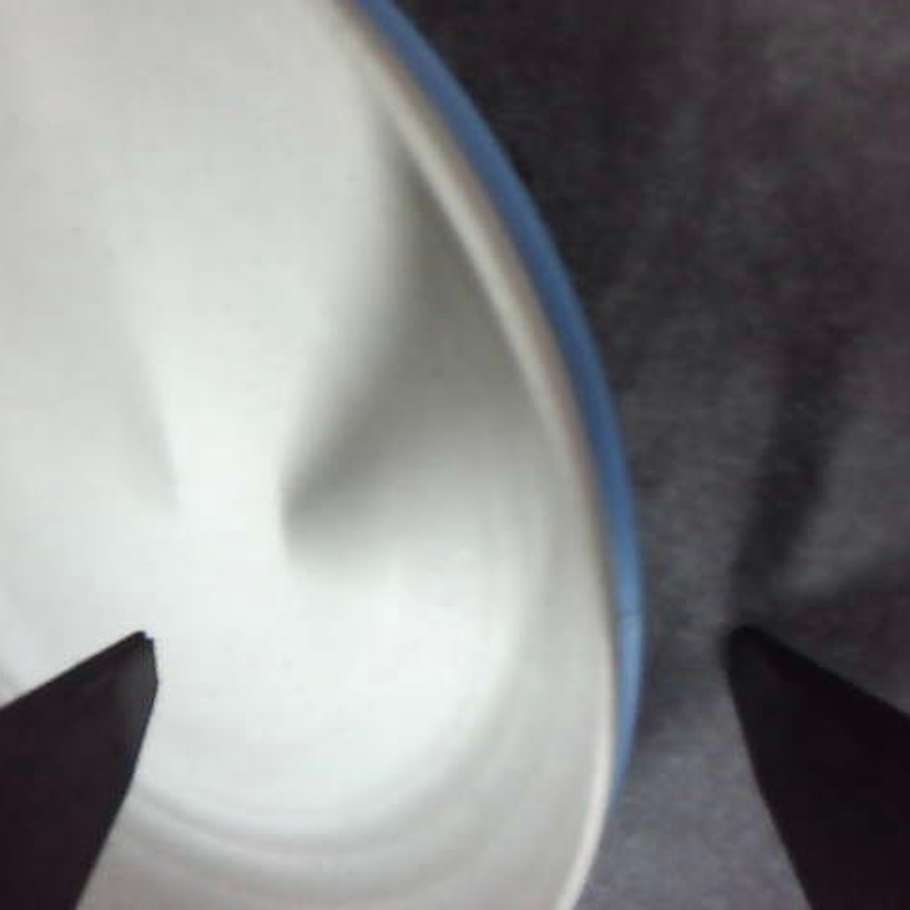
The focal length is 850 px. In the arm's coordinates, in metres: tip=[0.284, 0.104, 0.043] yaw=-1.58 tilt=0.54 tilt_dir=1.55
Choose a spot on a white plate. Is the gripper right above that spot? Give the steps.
White plate: pixel (194, 311)
Going straight down, the gripper lands at: (490, 617)
Gap right in the image: about -0.056 m
Gap up in the image: about 0.041 m
Image right, in the arm's axes = (cos(yaw), sin(yaw)) = (cos(-1.58), sin(-1.58)) = (-0.009, -1.000)
Image up, in the arm's axes = (-sin(yaw), cos(yaw)) = (1.000, -0.009)
Move = gap right * image right + gap up * image up = -0.056 * (-0.009, -1.000) + 0.041 * (1.000, -0.009) = (0.042, 0.056) m
Target = tip + move = (0.284, 0.104) + (0.042, 0.056) = (0.326, 0.160) m
Length of the move = sqrt(0.042^2 + 0.056^2) = 0.070 m
Lined up (within 0.02 m)? 0.070 >= 0.02, so no
